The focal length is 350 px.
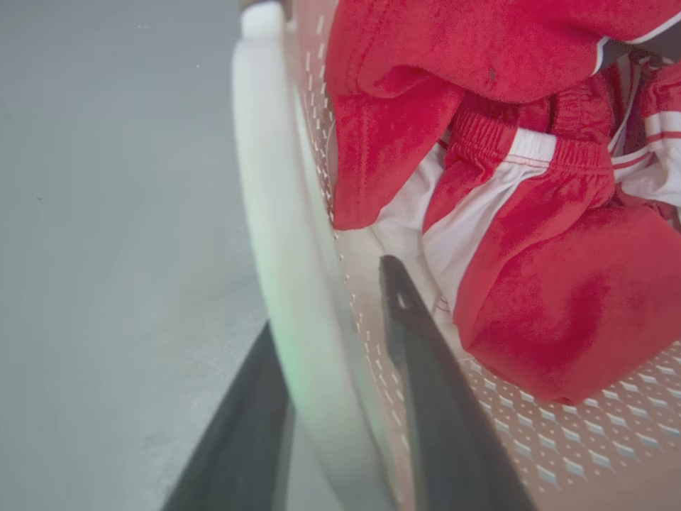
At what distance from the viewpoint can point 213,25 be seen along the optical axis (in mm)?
221

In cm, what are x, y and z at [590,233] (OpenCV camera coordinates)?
(14.1, -1.3, 18.6)

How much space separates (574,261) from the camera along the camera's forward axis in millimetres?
185

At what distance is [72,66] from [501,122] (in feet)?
0.874

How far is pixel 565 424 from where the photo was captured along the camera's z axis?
0.187 meters

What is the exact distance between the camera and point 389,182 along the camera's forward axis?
199 millimetres

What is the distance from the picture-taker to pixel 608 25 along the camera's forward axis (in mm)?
139

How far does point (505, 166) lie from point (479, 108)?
0.036m

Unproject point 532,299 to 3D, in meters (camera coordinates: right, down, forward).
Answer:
(0.105, 0.024, 0.185)

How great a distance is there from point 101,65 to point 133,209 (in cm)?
9.4

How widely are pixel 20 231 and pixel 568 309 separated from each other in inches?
13.07

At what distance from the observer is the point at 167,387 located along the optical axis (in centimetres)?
22.6

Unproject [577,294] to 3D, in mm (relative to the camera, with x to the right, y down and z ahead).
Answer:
(131, 22, 185)

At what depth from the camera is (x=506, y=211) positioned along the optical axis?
0.613 feet

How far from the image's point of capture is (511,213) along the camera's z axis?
0.187m

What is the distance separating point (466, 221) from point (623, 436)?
0.142m

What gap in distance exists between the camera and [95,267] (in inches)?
8.75

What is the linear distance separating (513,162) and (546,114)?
0.035 m
